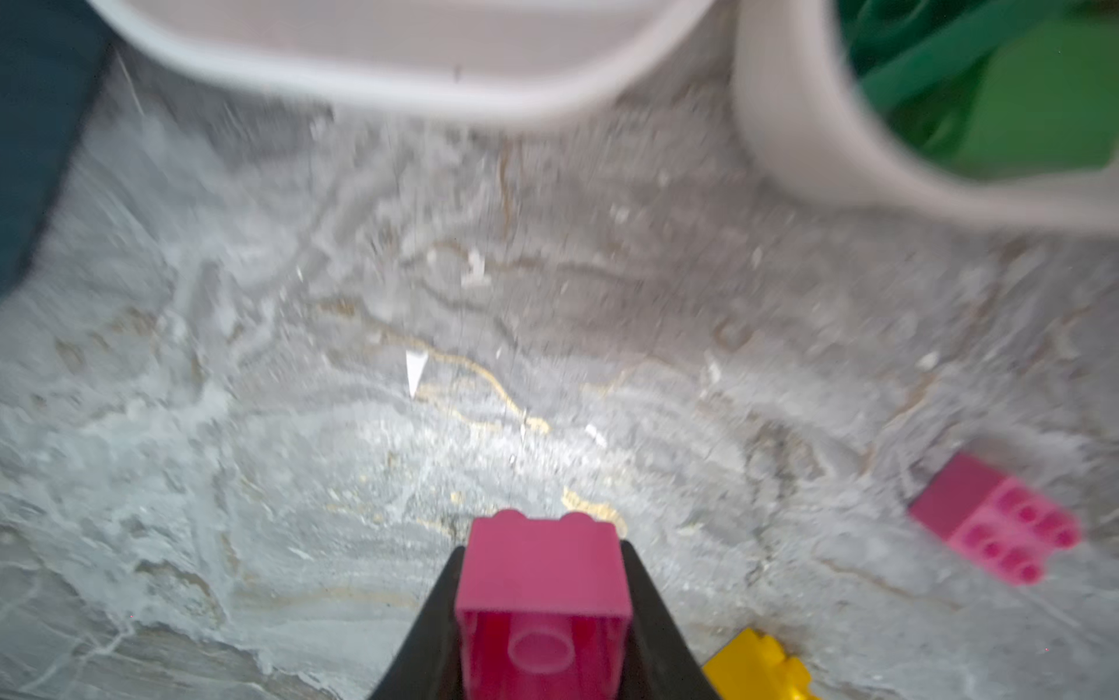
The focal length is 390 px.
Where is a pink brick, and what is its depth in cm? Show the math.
Location: (569, 577)
Opposite edges: (455, 605), (630, 605)
Size in pixels = 630 − 455 = 175 px
Actual size ≈ 3.1 cm
Distance from the camera = focal length × actual size ÷ size in pixels = 390 × 3.1 ÷ 175 = 6.9 cm
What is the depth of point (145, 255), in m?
0.171
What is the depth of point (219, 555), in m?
0.200
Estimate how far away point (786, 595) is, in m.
0.174
